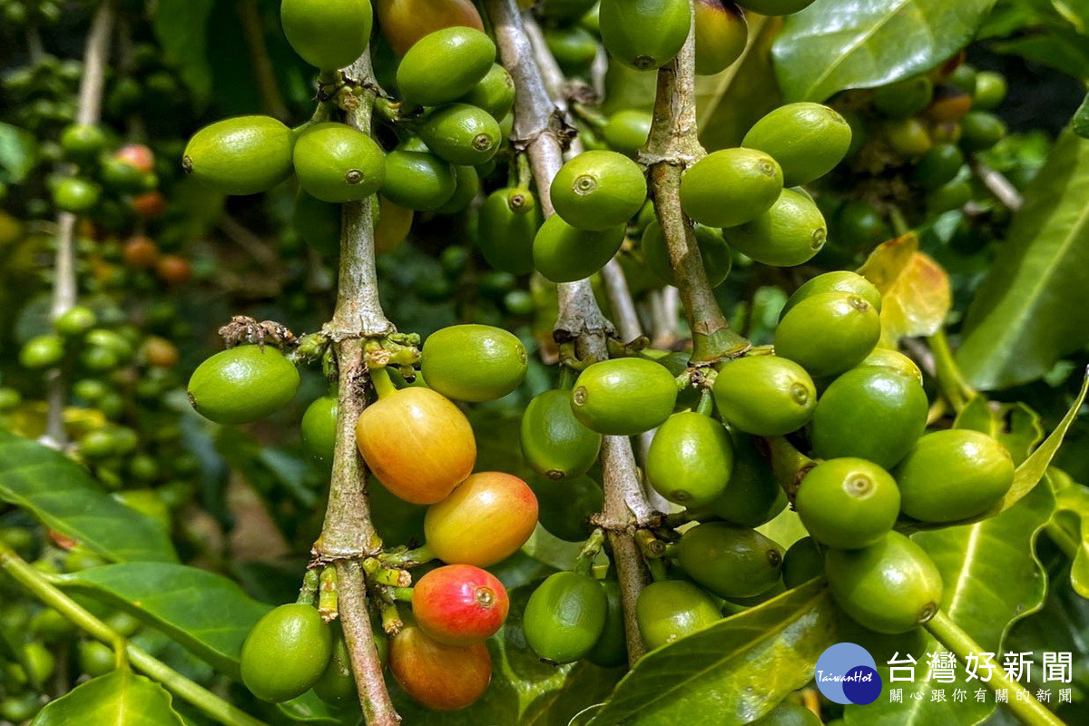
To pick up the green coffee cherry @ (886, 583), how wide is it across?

Somewhere near 0.6 in.

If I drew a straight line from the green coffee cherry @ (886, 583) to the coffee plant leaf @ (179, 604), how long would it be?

Somewhere around 4.5 in.

